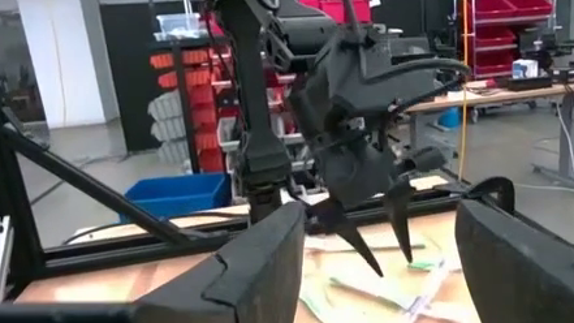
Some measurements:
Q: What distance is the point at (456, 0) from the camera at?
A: It's roughly 4.75 meters from the lens.
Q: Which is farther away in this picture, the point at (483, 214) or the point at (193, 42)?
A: The point at (193, 42), I'd say.
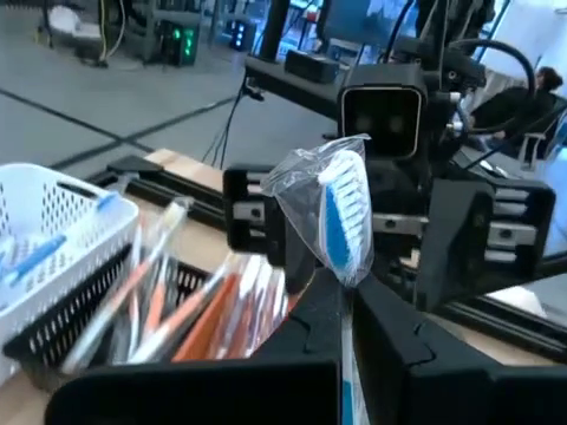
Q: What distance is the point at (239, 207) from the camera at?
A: It's roughly 0.24 meters from the lens.
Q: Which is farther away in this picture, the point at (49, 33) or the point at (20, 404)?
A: The point at (49, 33), I'd say.
